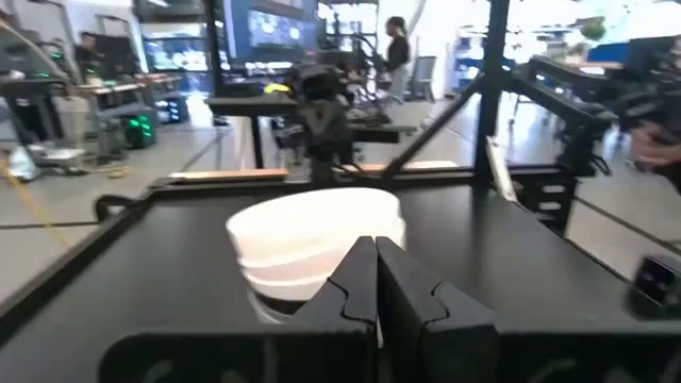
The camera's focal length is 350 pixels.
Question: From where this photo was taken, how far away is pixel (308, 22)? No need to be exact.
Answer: 151 cm.

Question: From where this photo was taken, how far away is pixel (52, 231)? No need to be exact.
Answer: 238 cm.

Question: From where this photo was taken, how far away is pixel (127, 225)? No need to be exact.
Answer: 61 cm.

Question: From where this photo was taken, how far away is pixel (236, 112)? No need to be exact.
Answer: 125 cm.

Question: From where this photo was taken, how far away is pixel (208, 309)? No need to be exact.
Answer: 40 cm.

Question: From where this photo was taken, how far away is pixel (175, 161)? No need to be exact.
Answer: 395 cm.

